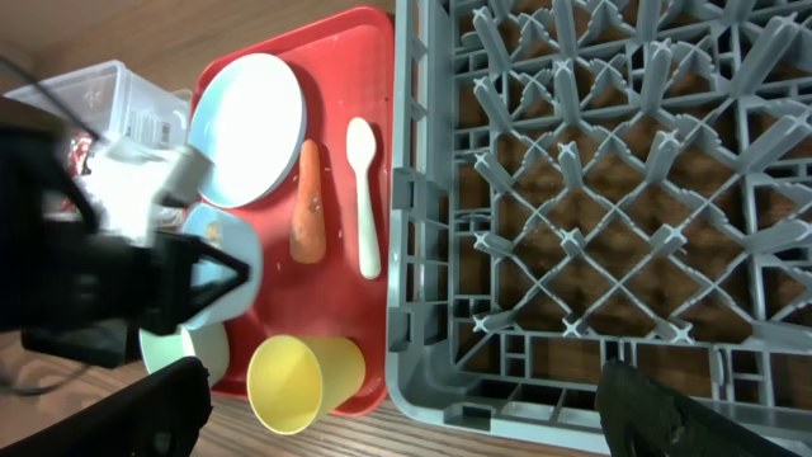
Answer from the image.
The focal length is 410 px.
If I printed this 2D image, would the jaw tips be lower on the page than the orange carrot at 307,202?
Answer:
yes
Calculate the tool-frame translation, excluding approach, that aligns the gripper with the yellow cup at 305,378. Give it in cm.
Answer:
9.0 centimeters to the left, 21.1 centimeters down
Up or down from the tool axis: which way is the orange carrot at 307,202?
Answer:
down
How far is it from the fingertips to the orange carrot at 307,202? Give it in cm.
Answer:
33.1 centimeters
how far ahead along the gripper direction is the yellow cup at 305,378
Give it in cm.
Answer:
21.3 centimeters
